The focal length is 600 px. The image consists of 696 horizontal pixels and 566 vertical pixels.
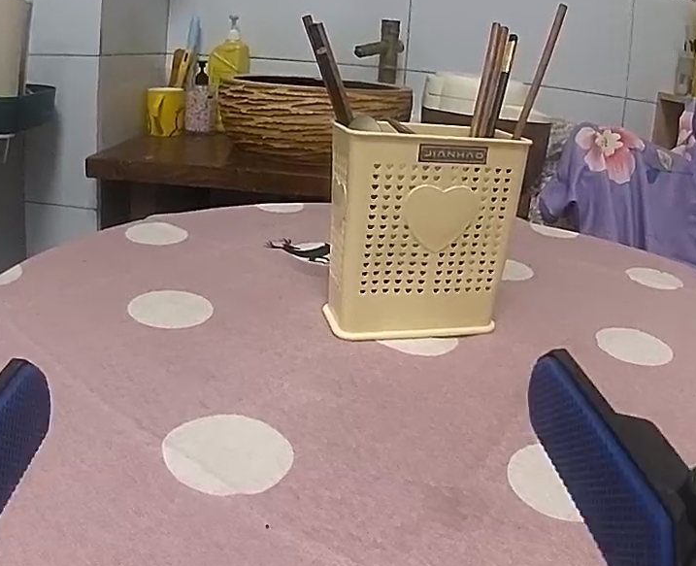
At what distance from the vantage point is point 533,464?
12.26 inches

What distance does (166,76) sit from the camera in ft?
4.422

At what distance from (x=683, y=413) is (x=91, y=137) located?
103.3cm

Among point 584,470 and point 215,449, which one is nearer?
point 584,470

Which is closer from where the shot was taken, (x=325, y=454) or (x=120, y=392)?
(x=325, y=454)

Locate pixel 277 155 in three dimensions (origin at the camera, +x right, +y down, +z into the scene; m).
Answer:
(-0.125, -0.224, 1.034)

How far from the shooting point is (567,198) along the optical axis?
96.3cm

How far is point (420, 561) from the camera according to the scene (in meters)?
0.242

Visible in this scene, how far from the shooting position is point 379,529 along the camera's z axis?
0.853 ft

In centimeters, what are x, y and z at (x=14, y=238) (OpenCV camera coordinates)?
(-65.4, -7.0, 104.0)

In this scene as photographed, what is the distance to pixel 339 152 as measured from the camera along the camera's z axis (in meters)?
0.417

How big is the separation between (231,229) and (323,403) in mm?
353

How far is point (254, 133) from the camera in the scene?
1023mm

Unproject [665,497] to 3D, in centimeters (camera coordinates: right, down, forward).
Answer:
(4.5, 3.2, 7.2)

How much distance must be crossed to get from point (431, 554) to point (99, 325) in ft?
0.958

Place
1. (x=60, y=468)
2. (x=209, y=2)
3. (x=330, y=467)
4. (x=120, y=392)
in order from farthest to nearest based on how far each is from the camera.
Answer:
(x=209, y=2), (x=120, y=392), (x=330, y=467), (x=60, y=468)

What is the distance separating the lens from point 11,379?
0.095m

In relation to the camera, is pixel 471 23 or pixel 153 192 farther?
pixel 471 23

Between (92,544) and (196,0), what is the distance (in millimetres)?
1345

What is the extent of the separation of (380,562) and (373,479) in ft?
0.193

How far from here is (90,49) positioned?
956 millimetres

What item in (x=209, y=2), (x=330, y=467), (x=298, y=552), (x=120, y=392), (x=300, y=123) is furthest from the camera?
(x=209, y=2)

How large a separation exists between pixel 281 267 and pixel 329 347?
0.159 meters
